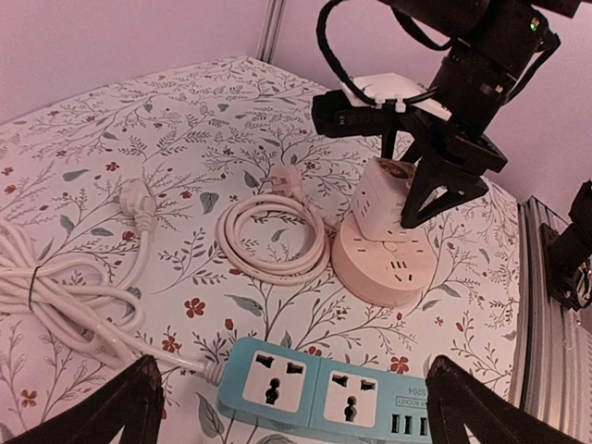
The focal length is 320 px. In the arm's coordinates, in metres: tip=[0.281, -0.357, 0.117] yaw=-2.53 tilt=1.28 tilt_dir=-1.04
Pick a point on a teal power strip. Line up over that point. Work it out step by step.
Teal power strip: at (276, 388)
Going straight down, the gripper lands at: (249, 431)
Offset right in the image ≈ 0.011 m
Offset up in the image ≈ 0.024 m
Image right, in the arm's axes = (cos(yaw), sin(yaw)) = (cos(-2.53), sin(-2.53)) = (-0.819, -0.574)
Image up, in the arm's axes = (-sin(yaw), cos(yaw)) = (0.574, -0.819)
Move = offset right × image right + offset up × image up = 0.011 × (-0.819, -0.574) + 0.024 × (0.574, -0.819) = (0.005, -0.026) m
New position = tip + move = (0.281, -0.357) + (0.005, -0.026) = (0.286, -0.383) m
Length of the move = √(0.005² + (-0.026)²) = 0.026 m
Lined up to begin with (within 0.02 m)? 0.026 ≥ 0.02, so no
